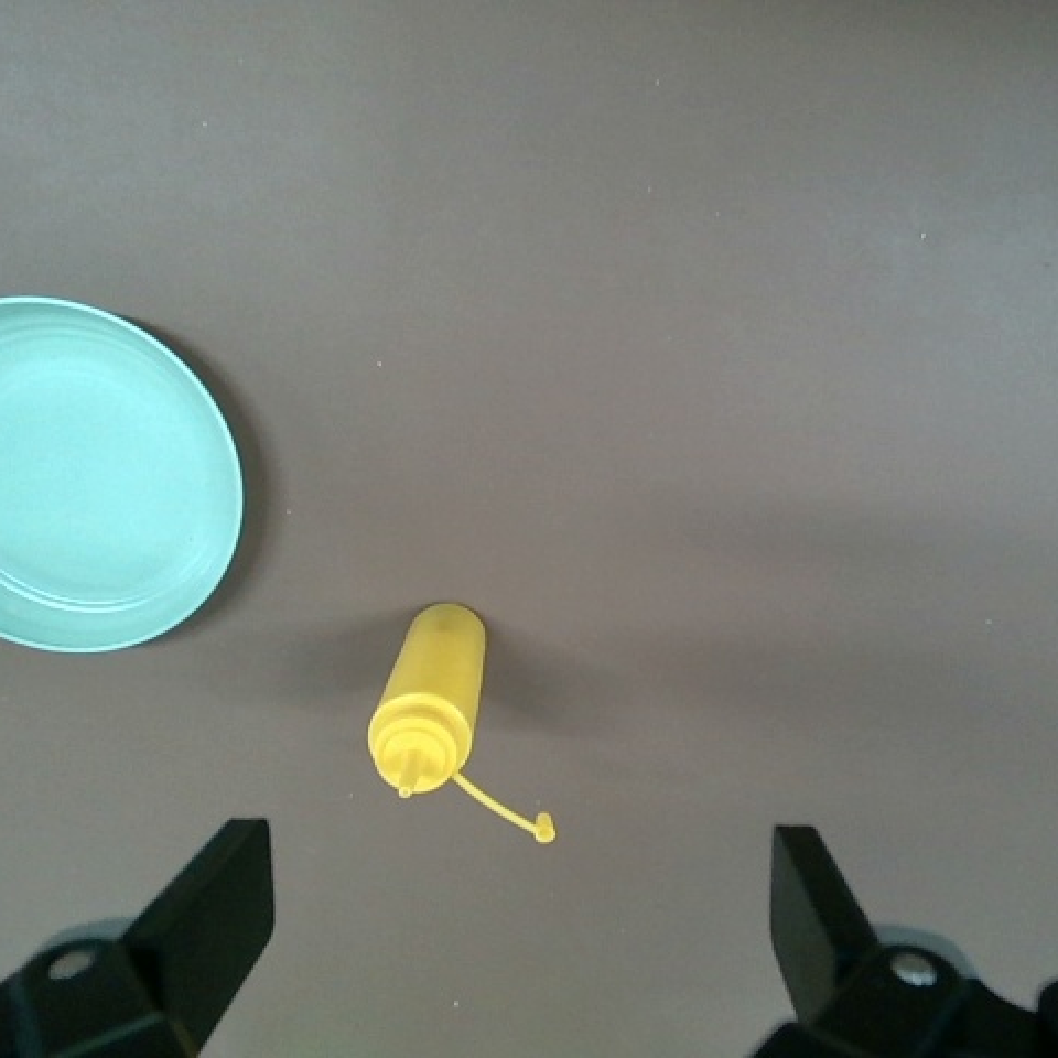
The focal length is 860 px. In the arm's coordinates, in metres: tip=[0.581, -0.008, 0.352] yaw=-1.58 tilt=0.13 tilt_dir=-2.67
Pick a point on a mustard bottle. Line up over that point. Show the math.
Mustard bottle: at (430, 693)
Going straight down, the gripper lands at: (525, 499)
Offset right in the picture ≈ -0.045 m
Offset up in the picture ≈ -0.066 m
Picture right, in the arm's axes = (cos(yaw), sin(yaw)) = (cos(-1.58), sin(-1.58)) = (-0.009, -1.000)
Picture up, in the arm's axes = (-sin(yaw), cos(yaw)) = (1.000, -0.009)
Move = offset right * picture right + offset up * picture up = -0.045 * (-0.009, -1.000) + (-0.066) * (1.000, -0.009) = (-0.066, 0.046) m
Target = tip + move = (0.581, -0.008) + (-0.066, 0.046) = (0.515, 0.038) m
Distance to move = sqrt((-0.066)^2 + 0.046^2) = 0.080 m
Lined up already (within 0.02 m)? 0.080 >= 0.02, so no
